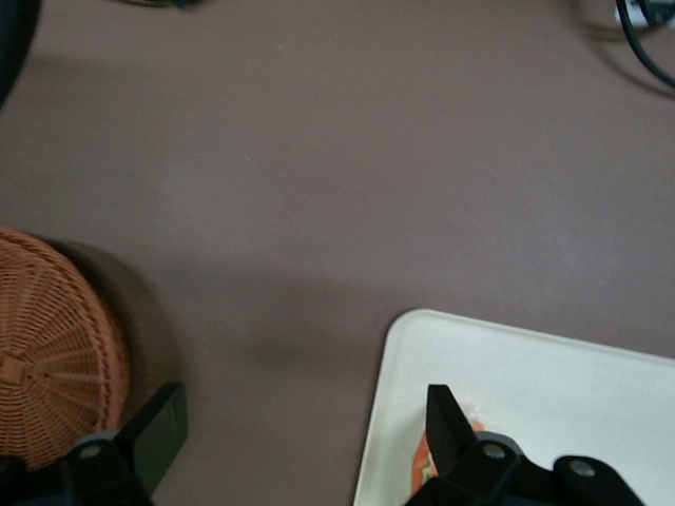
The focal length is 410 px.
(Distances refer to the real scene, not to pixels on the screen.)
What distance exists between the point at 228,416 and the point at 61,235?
0.856 ft

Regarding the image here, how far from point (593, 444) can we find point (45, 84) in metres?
0.647

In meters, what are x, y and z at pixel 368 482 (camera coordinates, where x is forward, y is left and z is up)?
(0.382, -0.026, -0.210)

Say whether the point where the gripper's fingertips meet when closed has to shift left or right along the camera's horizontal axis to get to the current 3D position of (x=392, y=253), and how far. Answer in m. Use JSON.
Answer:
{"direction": "right", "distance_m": 0.061}

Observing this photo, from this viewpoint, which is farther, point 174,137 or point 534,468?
point 174,137

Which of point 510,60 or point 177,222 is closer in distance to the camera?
point 510,60

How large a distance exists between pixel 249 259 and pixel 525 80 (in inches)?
12.07

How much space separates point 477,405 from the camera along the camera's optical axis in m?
0.371

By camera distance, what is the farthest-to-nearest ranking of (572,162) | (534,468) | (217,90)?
(217,90)
(572,162)
(534,468)

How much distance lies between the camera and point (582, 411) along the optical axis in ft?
1.176

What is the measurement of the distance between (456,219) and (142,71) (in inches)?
13.85

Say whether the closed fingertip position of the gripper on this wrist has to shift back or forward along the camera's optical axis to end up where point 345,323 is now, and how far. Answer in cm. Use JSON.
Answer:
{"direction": "forward", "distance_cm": 22.7}

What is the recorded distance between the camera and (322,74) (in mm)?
394

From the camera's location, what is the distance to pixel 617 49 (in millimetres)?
357

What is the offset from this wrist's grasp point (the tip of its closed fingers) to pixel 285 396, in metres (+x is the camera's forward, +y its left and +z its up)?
(0.235, 0.042, -0.083)

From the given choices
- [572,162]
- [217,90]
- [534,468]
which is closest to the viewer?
[534,468]

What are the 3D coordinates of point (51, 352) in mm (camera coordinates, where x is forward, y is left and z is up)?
(411, 293, -95)

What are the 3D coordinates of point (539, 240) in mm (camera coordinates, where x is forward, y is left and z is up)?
(366, -179, 16)

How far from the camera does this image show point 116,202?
1.390 ft

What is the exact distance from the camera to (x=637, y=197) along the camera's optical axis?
35.5 centimetres

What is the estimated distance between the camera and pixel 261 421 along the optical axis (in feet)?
1.318

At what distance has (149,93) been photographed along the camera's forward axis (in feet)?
1.376

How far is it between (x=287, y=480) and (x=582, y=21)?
50.5 centimetres

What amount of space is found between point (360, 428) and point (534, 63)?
1.222 ft

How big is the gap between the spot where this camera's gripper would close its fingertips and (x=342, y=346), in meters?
0.230

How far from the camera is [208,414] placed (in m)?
0.409

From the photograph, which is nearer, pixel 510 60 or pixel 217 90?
pixel 510 60
